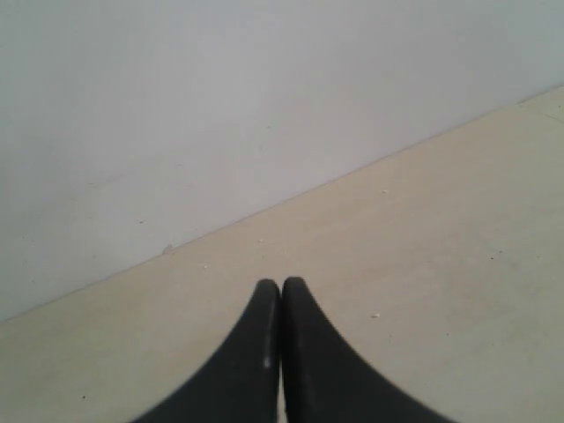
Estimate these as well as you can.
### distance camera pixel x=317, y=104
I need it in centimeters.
62.6

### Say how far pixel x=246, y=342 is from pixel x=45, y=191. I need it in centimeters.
66.8

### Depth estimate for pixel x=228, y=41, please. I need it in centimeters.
56.9

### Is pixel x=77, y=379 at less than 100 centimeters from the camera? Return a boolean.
true

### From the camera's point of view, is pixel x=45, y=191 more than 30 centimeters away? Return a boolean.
true

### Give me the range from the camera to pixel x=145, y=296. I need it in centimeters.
64.1

